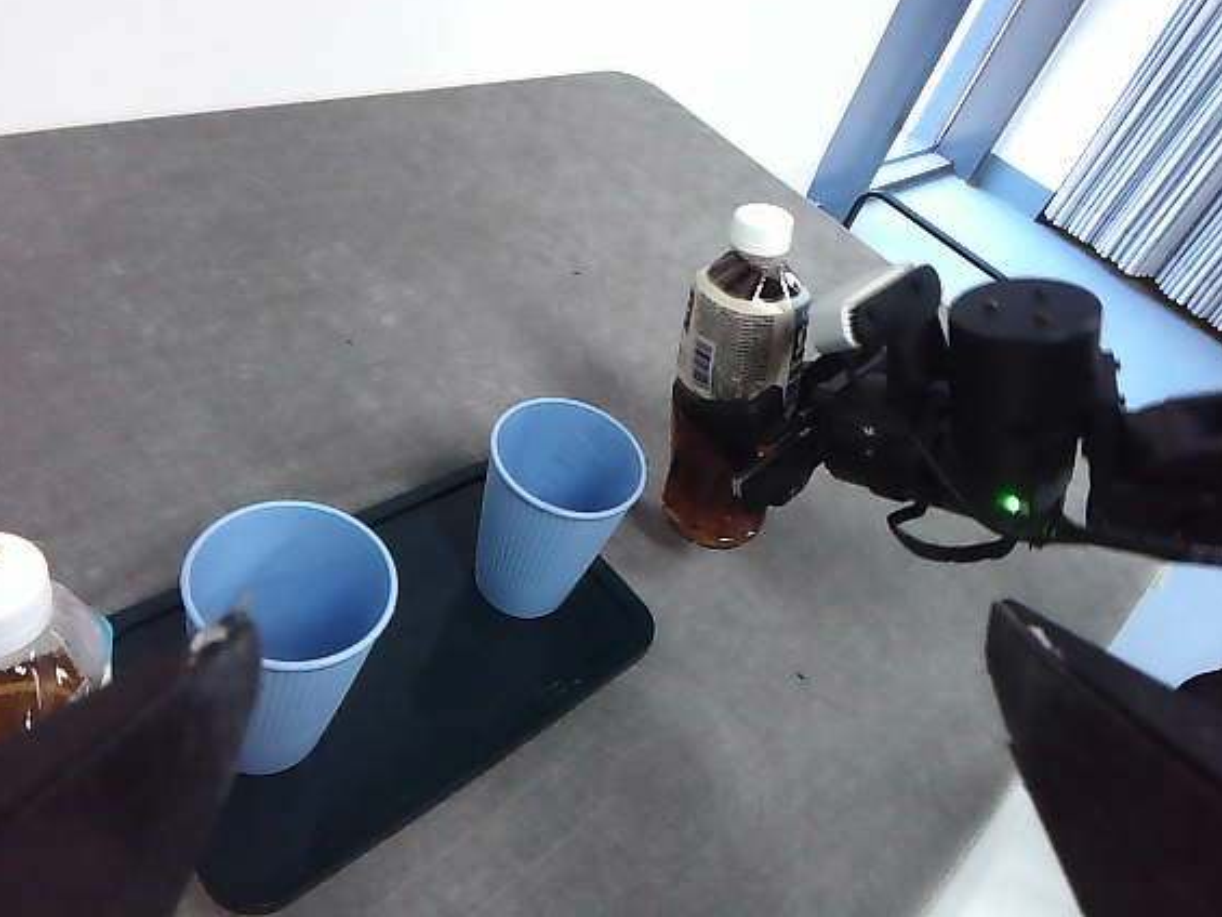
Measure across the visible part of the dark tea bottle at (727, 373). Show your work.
Actual size ≈ 6.6 cm
Opposite edges: (678, 366), (796, 384)
Apparent size = √((796 − 678)² + (384 − 366)²) = 119 px
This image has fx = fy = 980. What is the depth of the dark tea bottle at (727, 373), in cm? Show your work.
Distance = focal length × actual size ÷ apparent size = 980 × 6.6 ÷ 119 = 54.4 cm
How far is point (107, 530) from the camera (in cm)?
52.0
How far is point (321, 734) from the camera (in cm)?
45.6
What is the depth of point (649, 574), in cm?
62.4
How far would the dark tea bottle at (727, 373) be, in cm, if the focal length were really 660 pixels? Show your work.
Distance = focal length × actual size ÷ apparent size = 660 × 6.6 ÷ 119 = 36.6 cm
